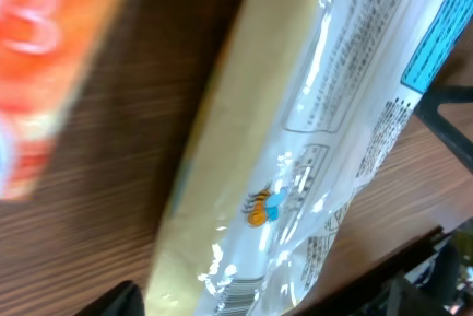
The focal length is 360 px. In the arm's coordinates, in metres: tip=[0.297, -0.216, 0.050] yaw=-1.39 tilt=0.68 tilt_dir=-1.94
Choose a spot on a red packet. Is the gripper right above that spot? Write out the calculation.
Red packet: at (11, 28)
Spot straight below the gripper: (213, 228)
Offset right in the image ≈ -0.026 m
Offset up in the image ≈ 0.067 m
Image right, in the arm's axes = (cos(yaw), sin(yaw)) = (cos(-1.39), sin(-1.39)) = (0.180, -0.984)
Image up, in the arm's axes = (-sin(yaw), cos(yaw)) = (0.984, 0.180)
Move = offset right × image right + offset up × image up = -0.026 × (0.180, -0.984) + 0.067 × (0.984, 0.180) = (0.061, 0.038) m
Target = tip + move = (0.297, -0.216) + (0.061, 0.038) = (0.358, -0.178) m
Distance to move = √(0.061² + 0.038²) = 0.072 m
Lined up (within 0.02 m)? 0.072 ≥ 0.02, so no
